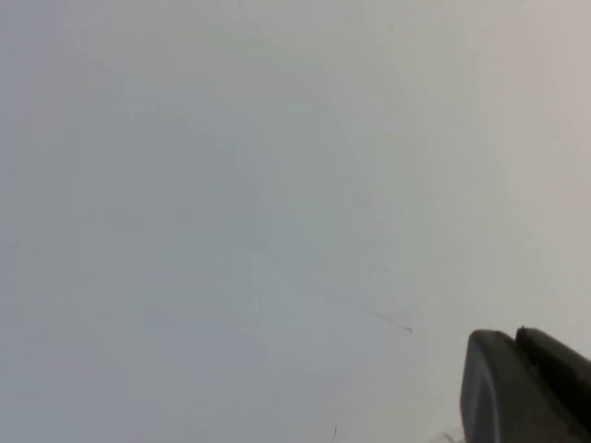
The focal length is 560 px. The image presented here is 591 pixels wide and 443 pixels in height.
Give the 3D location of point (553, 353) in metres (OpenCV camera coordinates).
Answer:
(0.046, 0.023, 0.102)

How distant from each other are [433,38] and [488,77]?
0.202 feet

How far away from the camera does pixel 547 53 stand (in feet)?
1.619

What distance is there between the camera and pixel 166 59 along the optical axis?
0.421m

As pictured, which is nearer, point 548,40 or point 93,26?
point 93,26

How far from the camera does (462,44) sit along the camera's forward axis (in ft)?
1.555

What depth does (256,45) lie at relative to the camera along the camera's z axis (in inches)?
17.10

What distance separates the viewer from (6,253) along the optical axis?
0.429m

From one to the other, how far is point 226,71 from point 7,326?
26.2 cm

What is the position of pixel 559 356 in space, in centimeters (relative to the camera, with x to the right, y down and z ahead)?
(4.6, 2.3, 10.0)

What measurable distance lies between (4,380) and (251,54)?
0.326 m

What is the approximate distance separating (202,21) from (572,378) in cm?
39.0

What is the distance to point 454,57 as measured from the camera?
0.475 m

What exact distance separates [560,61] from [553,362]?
1.547 ft

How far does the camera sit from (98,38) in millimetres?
407

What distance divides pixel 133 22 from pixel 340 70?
16.1 cm

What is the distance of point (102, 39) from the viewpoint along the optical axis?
1.337 ft

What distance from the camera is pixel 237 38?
1.410ft

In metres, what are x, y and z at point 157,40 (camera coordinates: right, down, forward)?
(-0.103, -0.138, 0.416)
